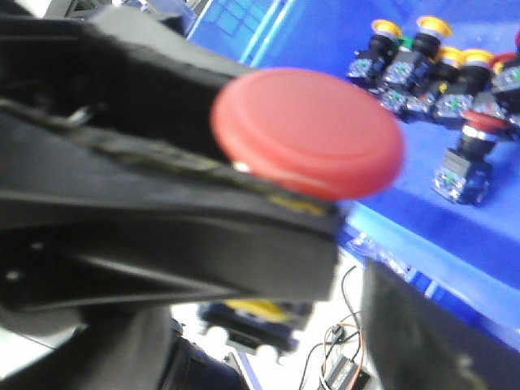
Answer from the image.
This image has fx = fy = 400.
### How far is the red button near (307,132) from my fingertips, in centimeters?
~6.1 cm

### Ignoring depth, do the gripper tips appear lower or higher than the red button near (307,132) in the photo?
lower

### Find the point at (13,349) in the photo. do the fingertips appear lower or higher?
higher

